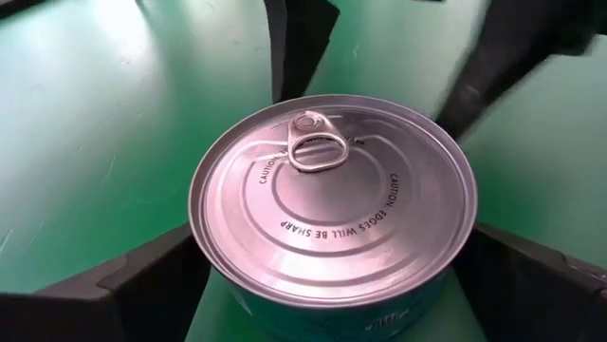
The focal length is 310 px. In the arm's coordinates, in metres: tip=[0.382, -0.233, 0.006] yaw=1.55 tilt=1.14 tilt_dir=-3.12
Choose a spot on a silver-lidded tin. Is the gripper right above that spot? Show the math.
Silver-lidded tin: pixel (332, 222)
Going straight down, the gripper lands at: (334, 227)
Offset right in the picture ≈ -0.001 m
Offset up in the picture ≈ -0.015 m
Picture right, in the arm's axes = (cos(yaw), sin(yaw)) = (cos(1.55), sin(1.55)) = (0.021, 1.000)
Picture up, in the arm's axes = (-sin(yaw), cos(yaw)) = (-1.000, 0.021)
Move = offset right * picture right + offset up * picture up = -0.001 * (0.021, 1.000) + (-0.015) * (-1.000, 0.021) = (0.015, -0.001) m
New position = tip + move = (0.382, -0.233) + (0.015, -0.001) = (0.397, -0.234) m
Distance to move = sqrt(0.015^2 + (-0.001)^2) = 0.015 m
Lined up (within 0.02 m)? 0.015 < 0.02, so yes
